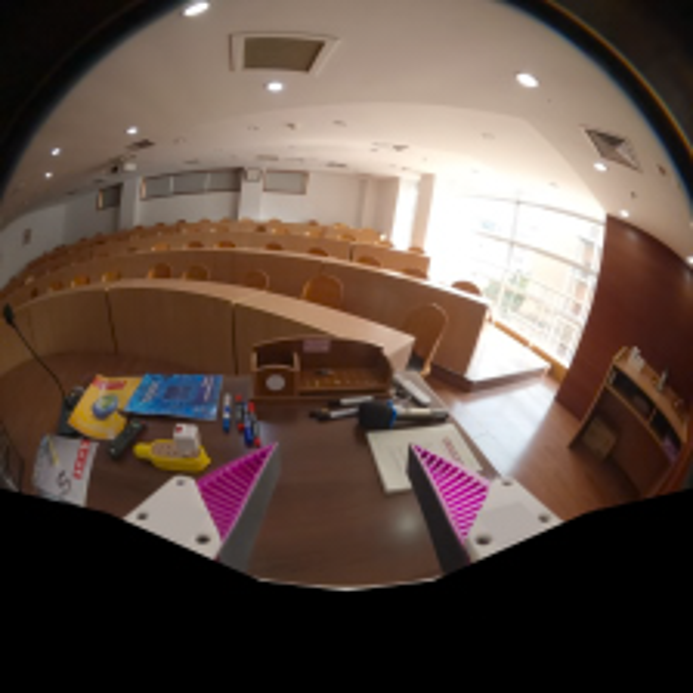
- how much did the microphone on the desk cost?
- can't tell from a photo
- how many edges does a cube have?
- twelve edges
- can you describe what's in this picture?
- it's a fisheye view from a desk at the front of a lecture hall, with books, pens and a microphone on the desk, an open gripper in the foreground, and curved rows of seats beside a big bright window.
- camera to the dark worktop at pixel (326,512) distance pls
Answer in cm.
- 44 centimeters
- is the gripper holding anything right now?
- no, its jaws are open with nothing between them.
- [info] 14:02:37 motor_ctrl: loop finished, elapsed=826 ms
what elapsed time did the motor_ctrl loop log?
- 826 ms
